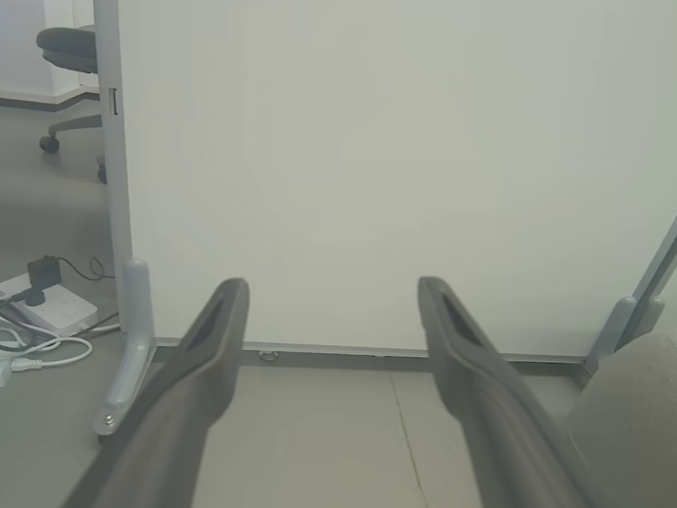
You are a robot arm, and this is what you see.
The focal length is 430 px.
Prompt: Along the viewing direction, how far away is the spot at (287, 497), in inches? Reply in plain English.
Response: In this image, the depth of the spot at (287, 497) is roughly 24.8 inches.

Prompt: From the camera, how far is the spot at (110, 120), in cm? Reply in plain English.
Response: The spot at (110, 120) appears at a camera distance of 57.9 centimetres.

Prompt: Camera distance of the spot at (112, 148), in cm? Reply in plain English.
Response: The spot at (112, 148) lies at roughly 59.7 centimetres from the camera.

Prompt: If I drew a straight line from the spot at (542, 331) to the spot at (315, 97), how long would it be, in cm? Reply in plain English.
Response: Straight-line distance, the spot at (542, 331) to the spot at (315, 97): 66.3 centimetres.

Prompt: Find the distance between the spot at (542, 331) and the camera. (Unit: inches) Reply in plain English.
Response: The spot at (542, 331) lies at roughly 34.6 inches from the camera.

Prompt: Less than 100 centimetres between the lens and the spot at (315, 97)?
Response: Yes.

